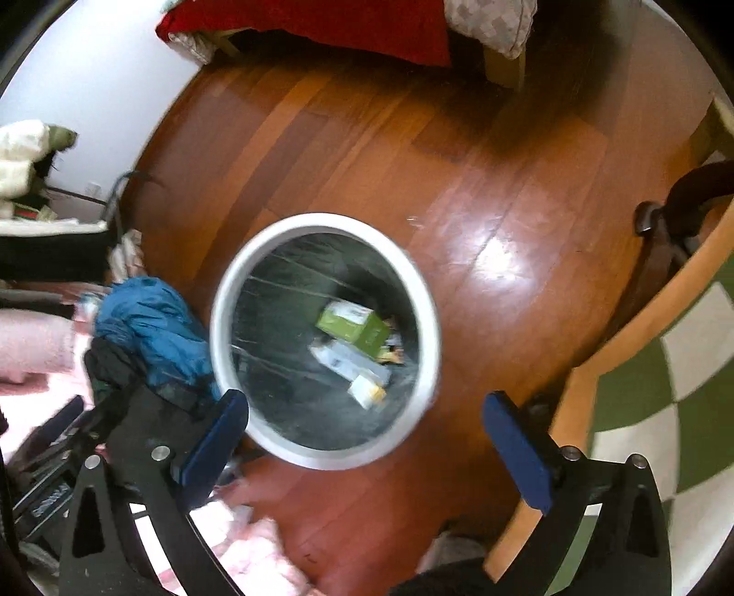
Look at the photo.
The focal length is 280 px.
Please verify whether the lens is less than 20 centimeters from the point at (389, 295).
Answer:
no
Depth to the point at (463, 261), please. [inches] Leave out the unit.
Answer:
19
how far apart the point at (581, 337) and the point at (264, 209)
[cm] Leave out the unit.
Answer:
74
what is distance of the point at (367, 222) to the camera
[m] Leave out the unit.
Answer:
0.54
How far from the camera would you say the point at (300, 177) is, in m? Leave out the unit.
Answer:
0.61
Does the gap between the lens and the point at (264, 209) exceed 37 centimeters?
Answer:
yes
